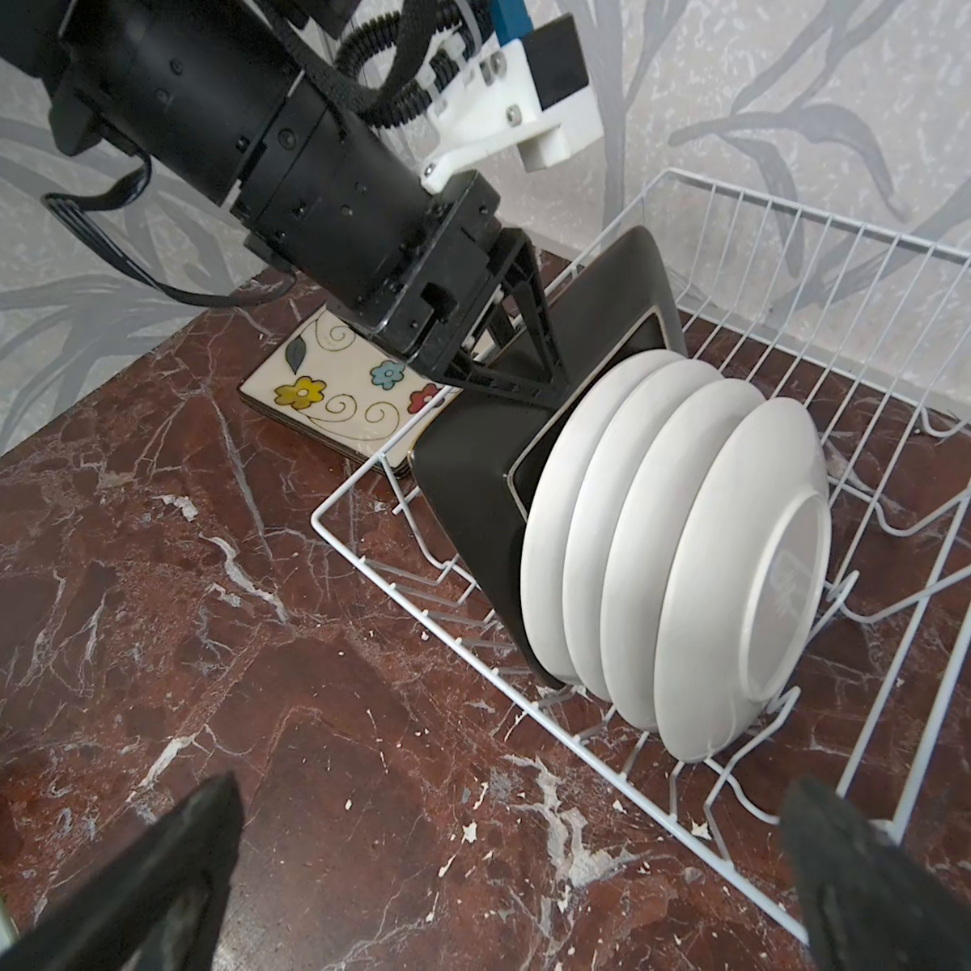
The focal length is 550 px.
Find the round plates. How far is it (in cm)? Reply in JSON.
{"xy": [665, 543], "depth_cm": 25.3}
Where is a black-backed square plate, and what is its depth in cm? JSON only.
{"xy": [469, 480], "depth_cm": 25.5}
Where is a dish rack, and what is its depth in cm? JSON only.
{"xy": [864, 229], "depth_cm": 46.0}
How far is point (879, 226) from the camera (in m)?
0.460
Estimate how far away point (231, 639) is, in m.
0.434
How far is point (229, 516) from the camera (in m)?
0.498
